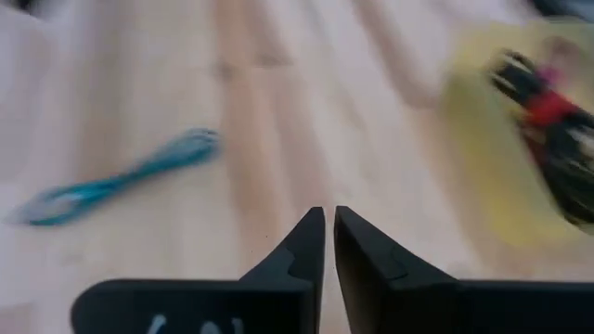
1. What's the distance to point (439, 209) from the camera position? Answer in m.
0.246
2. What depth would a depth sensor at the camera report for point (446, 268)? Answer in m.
0.223
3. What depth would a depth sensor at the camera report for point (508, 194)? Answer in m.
0.222
